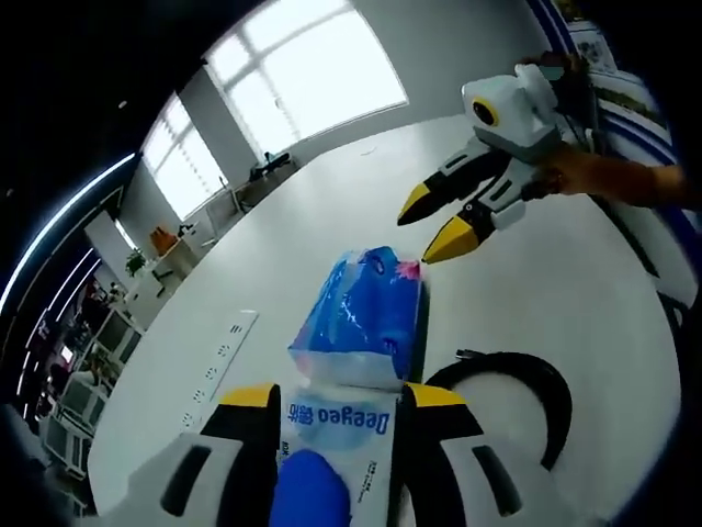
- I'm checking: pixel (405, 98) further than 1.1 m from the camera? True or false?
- true
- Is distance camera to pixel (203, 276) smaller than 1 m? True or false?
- true
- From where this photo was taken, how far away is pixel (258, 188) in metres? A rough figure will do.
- 2.2 m
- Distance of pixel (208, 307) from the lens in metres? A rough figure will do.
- 0.5 m
